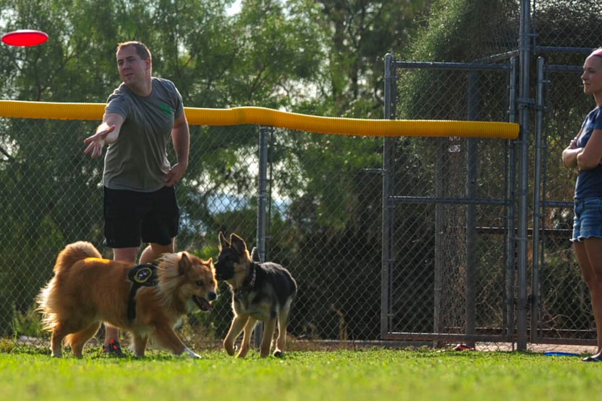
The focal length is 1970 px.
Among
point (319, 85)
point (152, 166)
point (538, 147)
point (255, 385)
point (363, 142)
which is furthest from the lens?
point (319, 85)

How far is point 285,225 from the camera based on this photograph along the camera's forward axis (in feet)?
86.0

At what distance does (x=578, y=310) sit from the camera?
2098cm

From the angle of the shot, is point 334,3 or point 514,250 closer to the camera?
point 514,250

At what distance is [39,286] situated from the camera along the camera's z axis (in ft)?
64.3

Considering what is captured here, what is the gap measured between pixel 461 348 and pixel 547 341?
2.76 feet

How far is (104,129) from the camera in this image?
13.8 metres

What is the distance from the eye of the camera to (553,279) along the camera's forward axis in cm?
2038

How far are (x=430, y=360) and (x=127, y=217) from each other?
8.42ft

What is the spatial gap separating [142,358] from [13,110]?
4316 mm

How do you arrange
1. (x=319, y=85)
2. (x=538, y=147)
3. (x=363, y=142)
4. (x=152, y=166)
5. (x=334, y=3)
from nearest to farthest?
1. (x=152, y=166)
2. (x=538, y=147)
3. (x=363, y=142)
4. (x=319, y=85)
5. (x=334, y=3)

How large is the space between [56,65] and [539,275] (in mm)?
28556

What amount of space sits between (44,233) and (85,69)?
76.4ft

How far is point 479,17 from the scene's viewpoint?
20.6m

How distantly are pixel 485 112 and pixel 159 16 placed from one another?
2806cm

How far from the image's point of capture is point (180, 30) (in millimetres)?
47703

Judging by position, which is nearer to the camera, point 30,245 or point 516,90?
point 516,90

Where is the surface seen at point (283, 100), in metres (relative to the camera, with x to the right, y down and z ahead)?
(-0.44, -2.56, 50.28)

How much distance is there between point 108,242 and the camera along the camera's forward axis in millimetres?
15204

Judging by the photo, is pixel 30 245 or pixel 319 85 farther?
pixel 319 85

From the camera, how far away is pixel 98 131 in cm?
1368

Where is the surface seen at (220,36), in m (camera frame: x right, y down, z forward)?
(-1.99, -4.07, 48.73)

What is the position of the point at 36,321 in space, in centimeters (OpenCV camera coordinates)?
(-288, 132, 2147)
